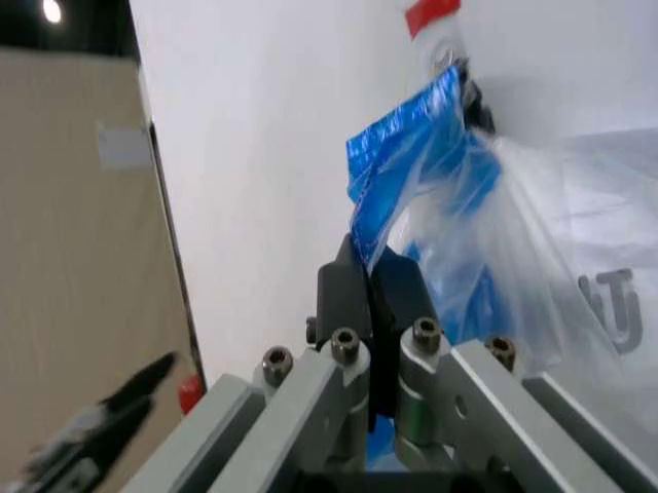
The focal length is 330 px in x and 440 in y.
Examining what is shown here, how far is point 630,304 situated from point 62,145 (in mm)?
2440

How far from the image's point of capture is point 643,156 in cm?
23.1

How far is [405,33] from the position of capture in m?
0.37

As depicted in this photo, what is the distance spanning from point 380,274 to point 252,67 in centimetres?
53.6

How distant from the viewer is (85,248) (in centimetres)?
189.1

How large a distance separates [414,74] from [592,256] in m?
0.22

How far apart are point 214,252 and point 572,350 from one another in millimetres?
675

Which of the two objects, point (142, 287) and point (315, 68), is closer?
point (315, 68)

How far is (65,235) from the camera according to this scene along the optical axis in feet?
6.03

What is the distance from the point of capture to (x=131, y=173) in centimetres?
210.5

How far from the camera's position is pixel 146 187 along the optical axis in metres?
2.15

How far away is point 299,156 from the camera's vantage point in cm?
51.6

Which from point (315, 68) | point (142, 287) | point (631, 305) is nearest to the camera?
point (631, 305)

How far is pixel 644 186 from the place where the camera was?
0.22 meters

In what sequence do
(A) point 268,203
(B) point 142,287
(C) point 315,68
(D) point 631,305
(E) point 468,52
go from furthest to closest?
1. (B) point 142,287
2. (A) point 268,203
3. (C) point 315,68
4. (E) point 468,52
5. (D) point 631,305

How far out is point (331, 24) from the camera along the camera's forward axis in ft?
1.44

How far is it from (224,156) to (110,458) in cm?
54.4

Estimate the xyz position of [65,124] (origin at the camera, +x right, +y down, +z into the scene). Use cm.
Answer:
(-150.8, -55.5, 191.6)

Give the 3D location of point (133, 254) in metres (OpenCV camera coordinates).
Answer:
(-1.182, 0.010, 2.044)

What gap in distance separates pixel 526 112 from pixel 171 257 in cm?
225.6

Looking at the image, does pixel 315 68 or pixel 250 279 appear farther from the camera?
pixel 250 279

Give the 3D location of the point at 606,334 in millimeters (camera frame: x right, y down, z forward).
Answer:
(184, 40, 217)

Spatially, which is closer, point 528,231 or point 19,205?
point 528,231
